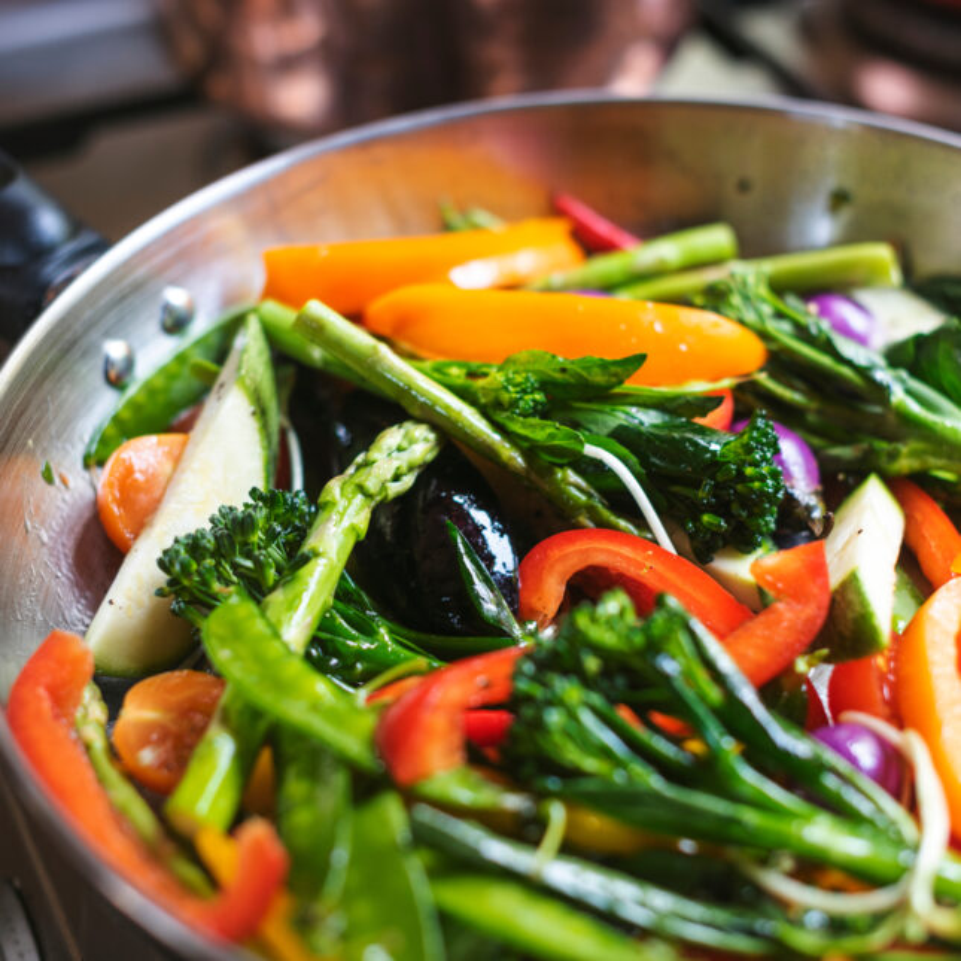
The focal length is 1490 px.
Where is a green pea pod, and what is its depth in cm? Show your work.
Pixel: (286, 683)
Edges: (209, 616), (379, 763)
Span in pixels = sqrt((379 - 209)^2 + (763 - 616)^2) = 225 px
Actual span ≈ 4.4 cm
Distance = focal length * actual span / span in pixels = 1490 * 4.4 / 225 = 29.1 cm
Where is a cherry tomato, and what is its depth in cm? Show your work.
Pixel: (164, 724)
Edges: (134, 776), (195, 671)
Span in pixels = sqrt((195 - 134)^2 + (776 - 671)^2) = 121 px
Actual span ≈ 2.6 cm
Distance = focal length * actual span / span in pixels = 1490 * 2.6 / 121 = 32.0 cm
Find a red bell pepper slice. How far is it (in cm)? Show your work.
Pixel: (625, 572)
Edges: (520, 563), (750, 611)
Span in pixels = sqrt((750 - 520)^2 + (611 - 563)^2) = 235 px
Actual span ≈ 5.3 cm
Distance = focal length * actual span / span in pixels = 1490 * 5.3 / 235 = 33.6 cm
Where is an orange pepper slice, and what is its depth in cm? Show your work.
Pixel: (566, 330)
Edges: (367, 312), (766, 353)
Span in pixels = sqrt((766 - 367)^2 + (353 - 312)^2) = 401 px
Actual span ≈ 10.3 cm
Distance = focal length * actual span / span in pixels = 1490 * 10.3 / 401 = 38.3 cm
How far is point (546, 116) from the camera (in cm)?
46.3
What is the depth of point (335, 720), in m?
0.281
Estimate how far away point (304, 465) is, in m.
0.394
